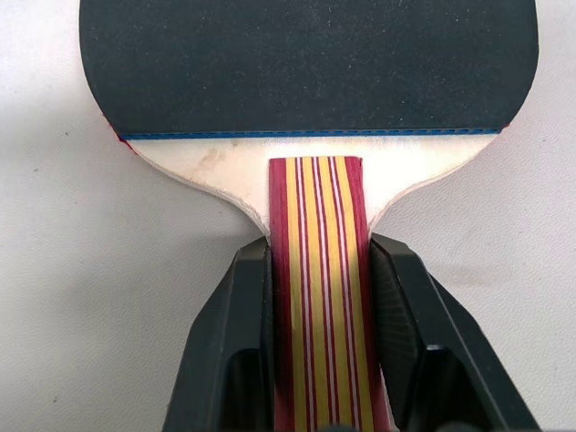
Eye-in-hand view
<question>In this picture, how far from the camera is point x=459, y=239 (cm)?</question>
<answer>I'd estimate 11.5 centimeters.</answer>
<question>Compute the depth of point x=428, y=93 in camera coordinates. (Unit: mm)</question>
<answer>Point x=428, y=93 sits about 105 millimeters away.</answer>
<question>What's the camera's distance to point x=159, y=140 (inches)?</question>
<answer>It's about 3.9 inches away.</answer>
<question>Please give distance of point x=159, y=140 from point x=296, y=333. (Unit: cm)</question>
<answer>I get 6.3 centimeters.</answer>
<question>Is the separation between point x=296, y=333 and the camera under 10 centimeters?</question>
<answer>Yep</answer>
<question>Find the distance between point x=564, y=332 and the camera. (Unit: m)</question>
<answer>Estimated at 0.107 meters.</answer>
